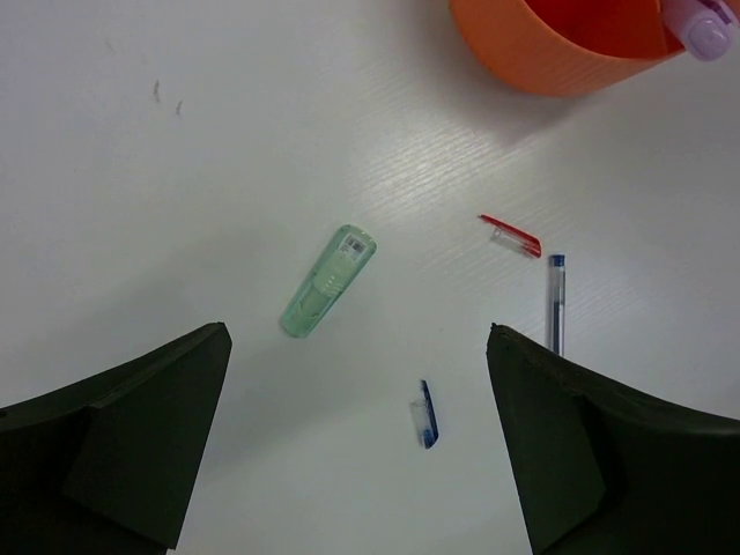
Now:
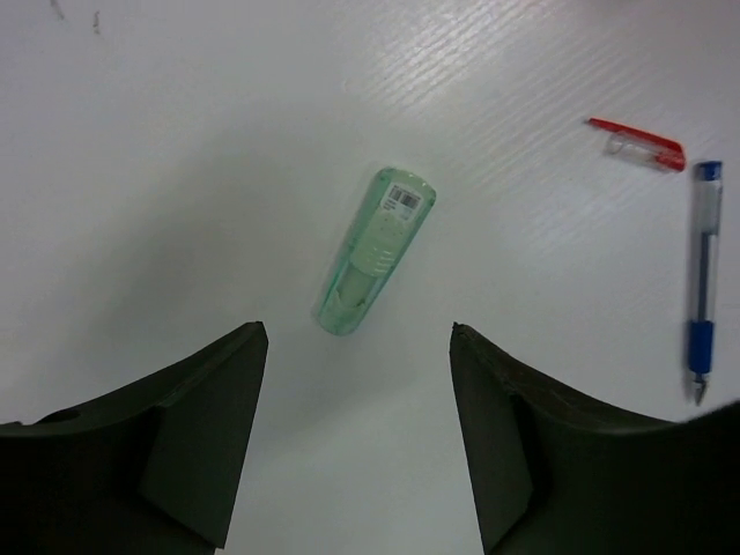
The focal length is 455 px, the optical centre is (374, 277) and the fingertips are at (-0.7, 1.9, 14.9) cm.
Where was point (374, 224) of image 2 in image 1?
[333, 259]
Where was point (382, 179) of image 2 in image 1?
[342, 231]
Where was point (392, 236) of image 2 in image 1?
[343, 270]
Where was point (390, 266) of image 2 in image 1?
[339, 290]
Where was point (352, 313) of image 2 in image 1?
[308, 321]
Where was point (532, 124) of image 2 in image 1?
[445, 212]
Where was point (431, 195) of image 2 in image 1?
[373, 246]
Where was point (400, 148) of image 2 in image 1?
[356, 215]
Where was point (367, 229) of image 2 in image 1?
[327, 262]
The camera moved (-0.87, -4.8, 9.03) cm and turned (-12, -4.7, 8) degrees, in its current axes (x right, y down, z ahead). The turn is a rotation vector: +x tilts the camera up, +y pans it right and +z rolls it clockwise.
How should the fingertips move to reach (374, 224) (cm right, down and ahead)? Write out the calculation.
Match in image 1: (333, 259)
Lens distortion: small
Without the rotation = (333, 259) rotated by (12, 4.7, -8) degrees = (361, 165)
Shift in y = 165 - 224 = -59 px
Pixels from centre = 165 - 277 = -112 px
Depth = (focal length * move down - pixels from centre * move ahead) / shift = (455 * (-4.8) - (-112) * 9.03) / (-59) = (-2184 - (-1011.36)) / (-59) = -1172.64 / (-59) = 19.9 cm
Right of the camera = (x - centre x) * depth / focal length = (374 - 374) * 19.9 / 455 = 0.0 cm
Down from the camera = (y - centre y) * depth / focal length = (224 - 277) * 19.9 / 455 = -2.3 cm
Offset = (right, down, depth) - fingertips = (0.0, -2.3, 19.9) - (-0.7, 1.9, 14.9) = (0.7, -4.2, 5.0) cm
Between the fingers? no
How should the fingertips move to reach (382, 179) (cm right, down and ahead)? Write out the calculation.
Match in image 1: (342, 231)
Lens distortion: small
Without the rotation = (342, 231) rotated by (12, 4.7, -8) degrees = (366, 134)
Shift in y = 134 - 179 = -45 px
Pixels from centre = 134 - 277 = -143 px
Depth = (focal length * move down - pixels from centre * move ahead) / shift = (455 * (-4.8) - (-143) * 9.03) / (-45) = (-2184 - (-1291.29)) / (-45) = -892.71 / (-45) = 19.8 cm
Right of the camera = (x - centre x) * depth / focal length = (382 - 374) * 19.8 / 455 = 0.3 cm
Down from the camera = (y - centre y) * depth / focal length = (179 - 277) * 19.8 / 455 = -4.3 cm
Offset = (right, down, depth) - fingertips = (0.3, -4.3, 19.8) - (-0.7, 1.9, 14.9) = (1.0, -6.2, 4.9) cm
Between the fingers? no
